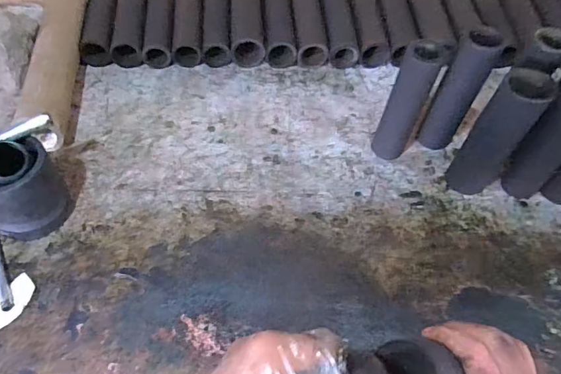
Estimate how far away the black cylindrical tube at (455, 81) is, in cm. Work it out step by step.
Endpoints: (489, 27), (432, 149)
Physical size ≈ 18.7 cm
Size in the image = √((489 − 432)² + (149 − 27)²) = 135 px
Focal length ≈ 430 px
Depth = focal length × physical size ÷ size in the image = 430 × 18.7 ÷ 135 = 59.6 cm
